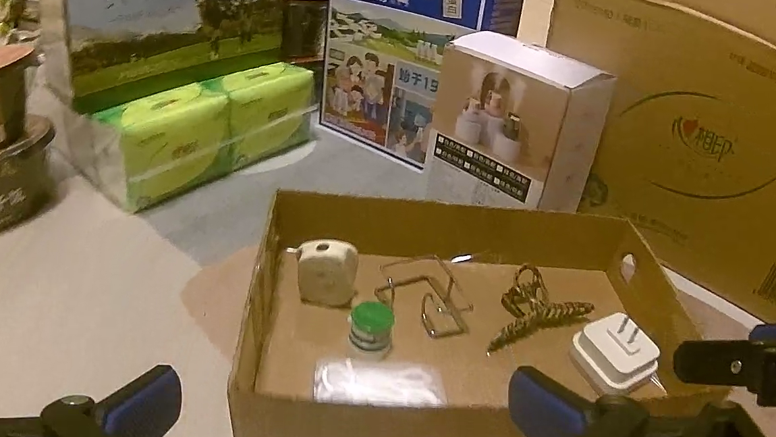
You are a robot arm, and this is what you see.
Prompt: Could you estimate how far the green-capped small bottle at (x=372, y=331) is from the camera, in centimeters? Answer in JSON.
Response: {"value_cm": 33.9}

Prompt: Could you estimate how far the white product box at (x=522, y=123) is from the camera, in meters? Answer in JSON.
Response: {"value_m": 0.401}

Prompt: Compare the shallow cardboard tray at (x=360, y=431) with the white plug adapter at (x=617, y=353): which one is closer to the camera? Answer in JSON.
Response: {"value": "shallow cardboard tray"}

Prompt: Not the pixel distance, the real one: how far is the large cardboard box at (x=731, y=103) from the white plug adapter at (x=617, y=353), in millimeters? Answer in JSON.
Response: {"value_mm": 275}

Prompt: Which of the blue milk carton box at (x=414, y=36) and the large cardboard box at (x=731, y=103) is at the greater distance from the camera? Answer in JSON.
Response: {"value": "blue milk carton box"}

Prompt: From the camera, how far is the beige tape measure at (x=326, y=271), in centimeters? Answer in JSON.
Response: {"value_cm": 37.4}

